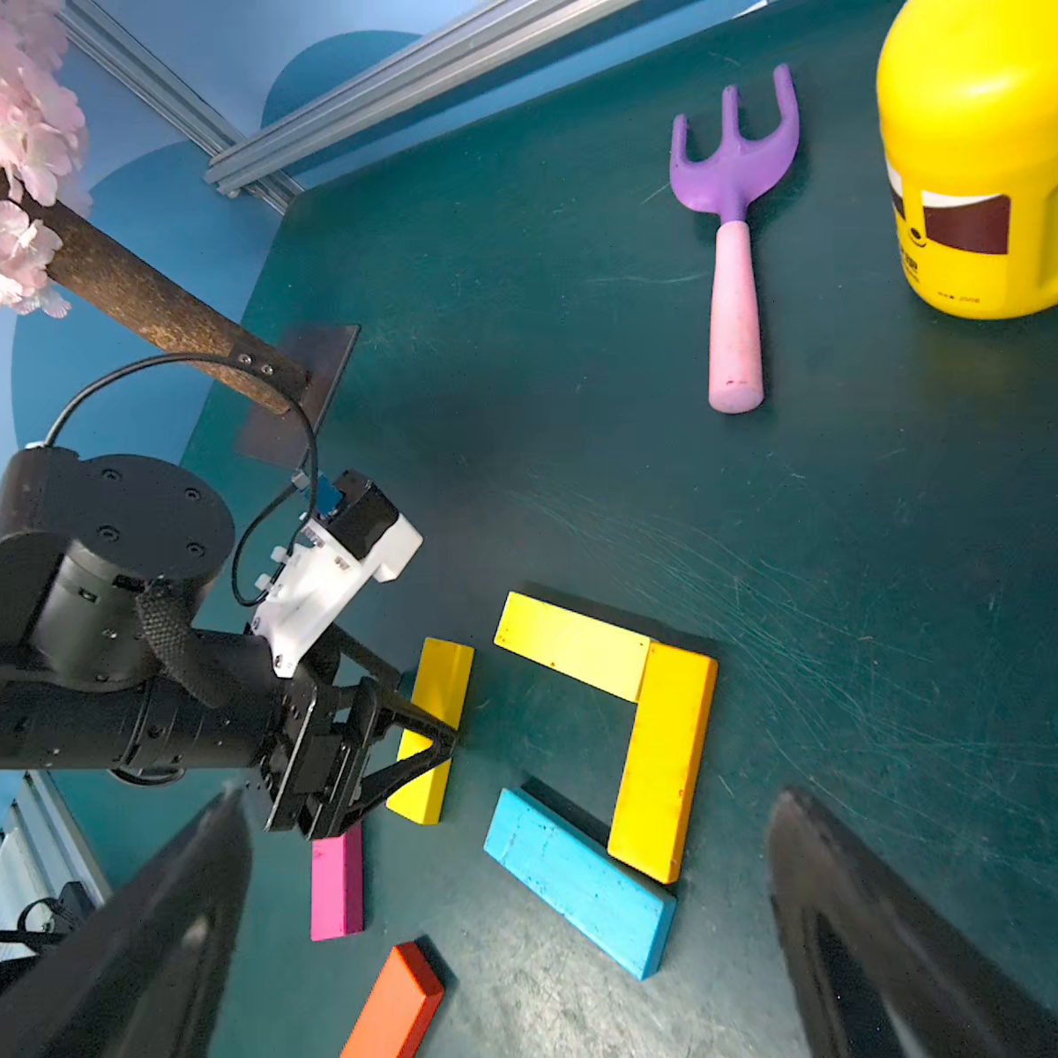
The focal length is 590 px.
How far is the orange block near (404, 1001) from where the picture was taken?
Approx. 29.6 cm.

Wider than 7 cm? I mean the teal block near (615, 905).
No.

